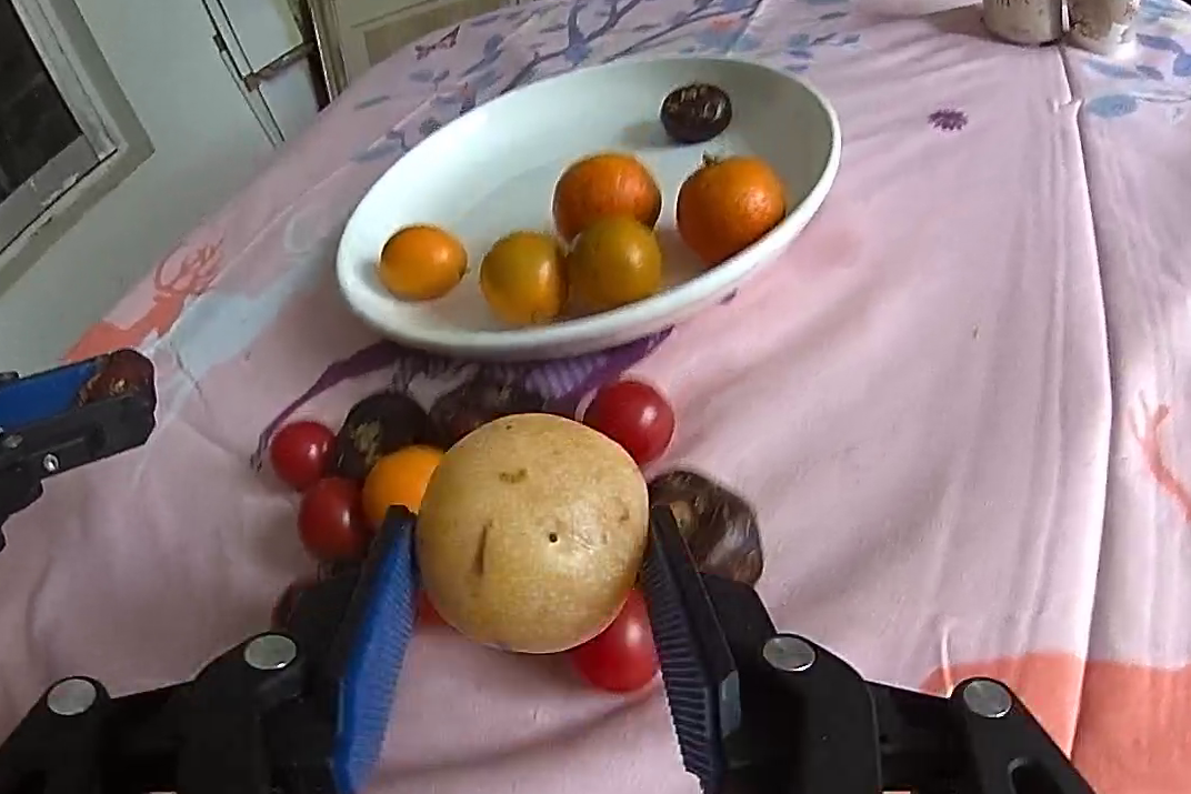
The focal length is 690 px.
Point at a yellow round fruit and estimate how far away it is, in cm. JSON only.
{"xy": [534, 534], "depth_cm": 11.0}
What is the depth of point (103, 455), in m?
0.183
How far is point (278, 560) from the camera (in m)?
0.246
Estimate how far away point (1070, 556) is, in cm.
14.3
